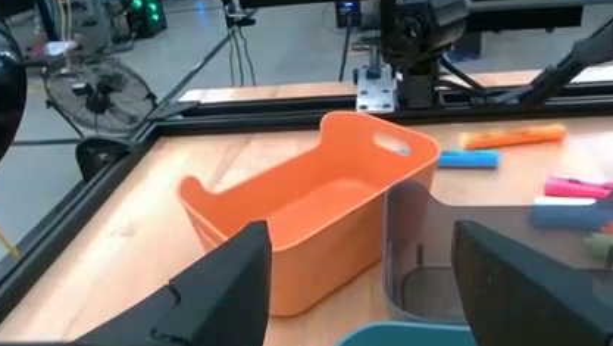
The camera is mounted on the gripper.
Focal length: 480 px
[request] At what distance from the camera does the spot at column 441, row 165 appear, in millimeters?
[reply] About 526 mm from the camera.
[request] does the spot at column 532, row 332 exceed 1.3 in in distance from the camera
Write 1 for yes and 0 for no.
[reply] 1
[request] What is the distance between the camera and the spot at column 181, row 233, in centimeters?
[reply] The depth is 47.5 cm.
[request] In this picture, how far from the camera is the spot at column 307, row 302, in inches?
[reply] About 14.2 in.
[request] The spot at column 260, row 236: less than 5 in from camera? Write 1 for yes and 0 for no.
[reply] 1
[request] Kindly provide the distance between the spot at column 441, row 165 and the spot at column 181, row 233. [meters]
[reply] Looks like 0.286 m.
